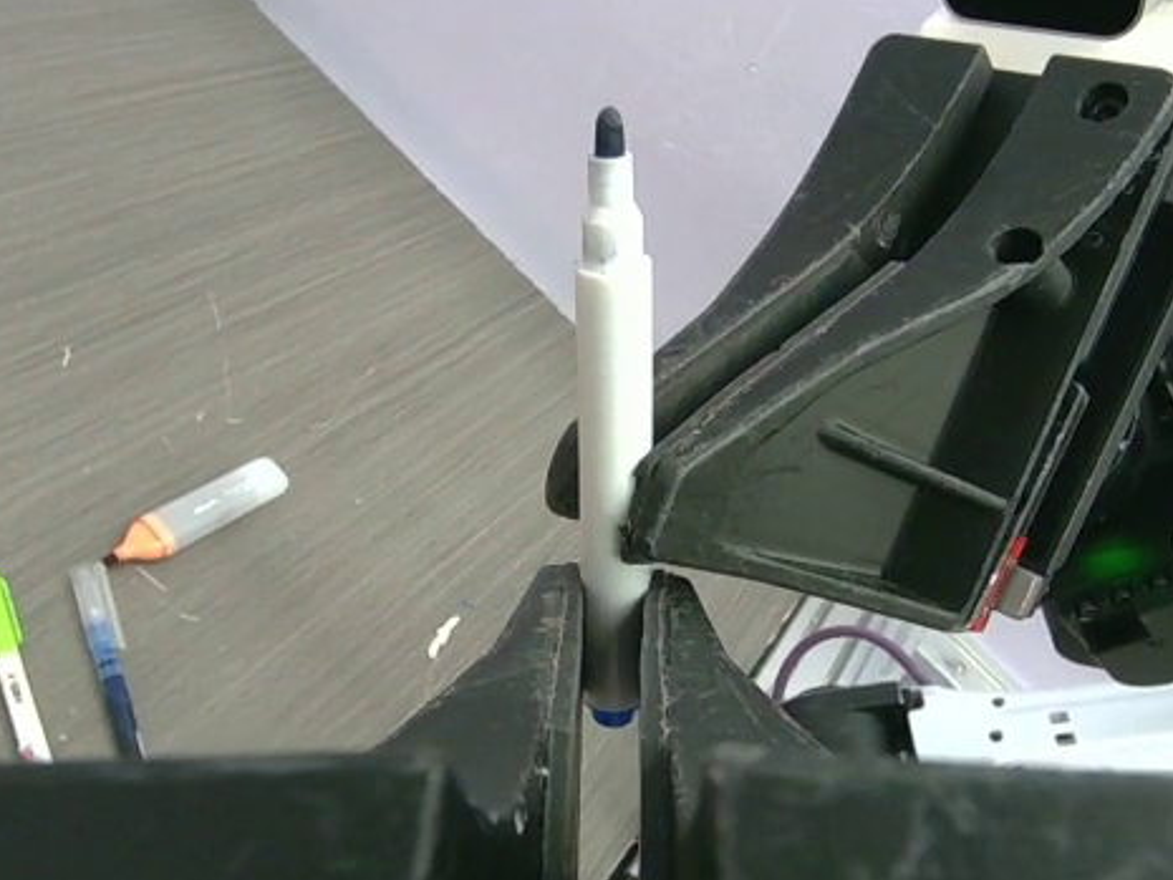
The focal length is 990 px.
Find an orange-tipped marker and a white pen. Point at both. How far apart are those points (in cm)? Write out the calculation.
Orange-tipped marker: at (228, 500), depth ≈ 50.5 cm
White pen: at (614, 268), depth ≈ 11.0 cm
Offset in the image plane ≈ 20.2 cm
Depth offset = 50.5 - 11.0 = 39.5 cm
Straight-line distance = √(offset in the image plane² + depth offset²) = √(20.2² + 39.5²) = 44.4 cm
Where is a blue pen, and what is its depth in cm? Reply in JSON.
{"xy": [94, 596], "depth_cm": 45.0}
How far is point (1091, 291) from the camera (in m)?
0.168
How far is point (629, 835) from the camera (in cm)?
53.4
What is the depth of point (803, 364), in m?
0.138
